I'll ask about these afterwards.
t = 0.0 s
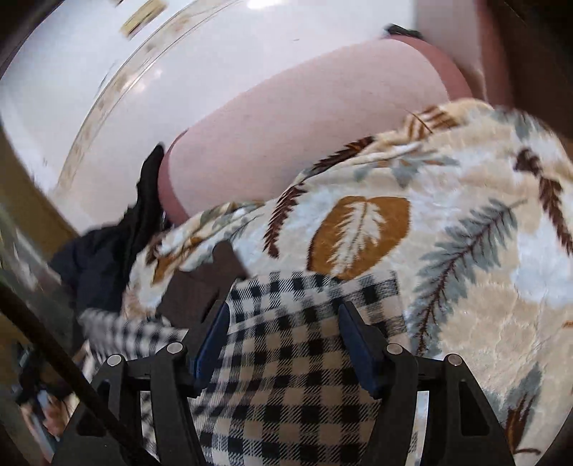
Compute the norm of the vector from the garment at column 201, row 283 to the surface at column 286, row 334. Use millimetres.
193
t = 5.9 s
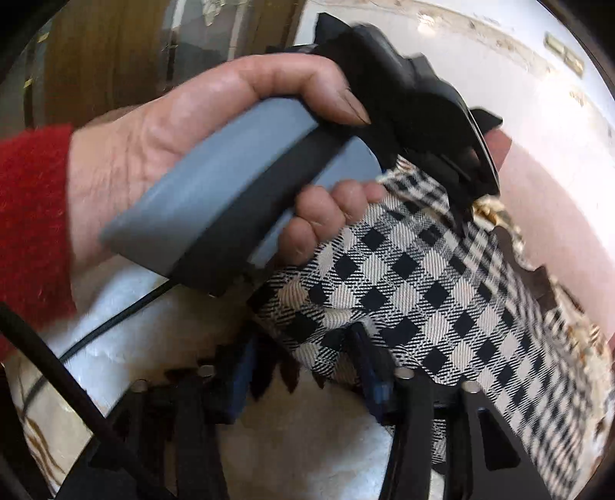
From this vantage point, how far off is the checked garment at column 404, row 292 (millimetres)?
122
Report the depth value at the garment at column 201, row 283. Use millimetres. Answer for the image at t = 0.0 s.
322
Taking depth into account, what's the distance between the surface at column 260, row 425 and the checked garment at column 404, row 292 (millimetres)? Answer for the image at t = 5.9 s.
98
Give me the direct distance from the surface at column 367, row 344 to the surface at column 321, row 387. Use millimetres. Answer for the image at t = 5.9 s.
29
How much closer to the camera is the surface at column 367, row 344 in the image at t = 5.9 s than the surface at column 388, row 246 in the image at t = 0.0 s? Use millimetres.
130
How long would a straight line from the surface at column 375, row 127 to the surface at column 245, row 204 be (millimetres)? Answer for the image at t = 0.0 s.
304
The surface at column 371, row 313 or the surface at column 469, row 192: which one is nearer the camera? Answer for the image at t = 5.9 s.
surface at column 371, row 313
